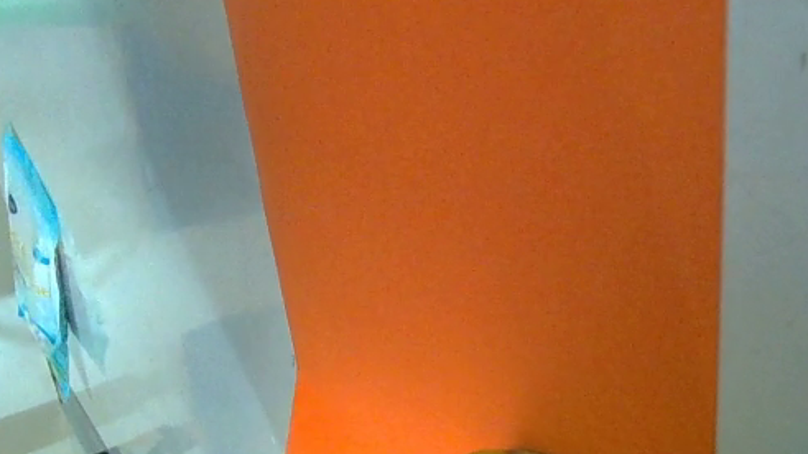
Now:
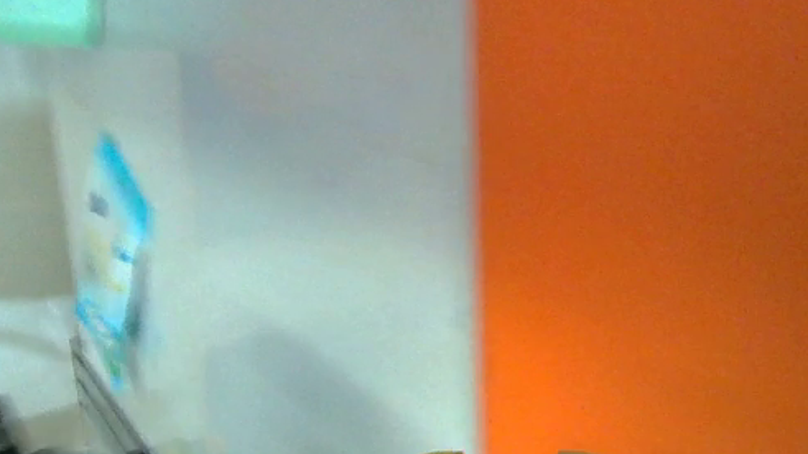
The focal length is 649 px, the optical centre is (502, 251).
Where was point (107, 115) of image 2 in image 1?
[9, 105]
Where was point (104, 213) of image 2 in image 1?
[19, 212]
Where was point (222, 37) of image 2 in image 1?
[65, 14]
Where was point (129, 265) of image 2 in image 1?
[49, 268]
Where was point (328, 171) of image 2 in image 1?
[171, 176]
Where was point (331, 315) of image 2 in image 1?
[203, 339]
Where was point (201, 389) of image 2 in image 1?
[128, 400]
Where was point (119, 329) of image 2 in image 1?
[53, 334]
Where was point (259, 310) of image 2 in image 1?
[150, 325]
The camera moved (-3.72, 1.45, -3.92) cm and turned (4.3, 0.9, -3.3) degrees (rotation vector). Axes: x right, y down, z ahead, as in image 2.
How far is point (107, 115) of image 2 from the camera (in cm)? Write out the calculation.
In image 1: (9, 105)
Lens distortion: small
Corrected for the turn = (9, 105) rotated by (-4.3, -0.9, 3.3) degrees = (8, 126)
Disparity in x = 8 - 107 = -99 px
Pixels from centre = 8 - 502 = -494 px
Depth = (focal length · move right - pixels from centre · move ahead) / disparity = (649 · (-3.72) - (-494) · (-3.92)) / (-99) = (-2414.28 - 1936.48) / (-99) = -4350.76 / (-99) = 43.9 cm
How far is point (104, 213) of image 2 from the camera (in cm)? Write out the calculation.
In image 1: (19, 212)
Lens distortion: small
Corrected for the turn = (19, 212) rotated by (-4.3, -0.9, 3.3) degrees = (6, 232)
Disparity in x = 6 - 104 = -98 px
Pixels from centre = 6 - 502 = -496 px
Depth = (focal length · move right - pixels from centre · move ahead) / disparity = (649 · (-3.72) - (-496) · (-3.92)) / (-98) = (-2414.28 - 1944.32) / (-98) = -4358.6 / (-98) = 44.5 cm
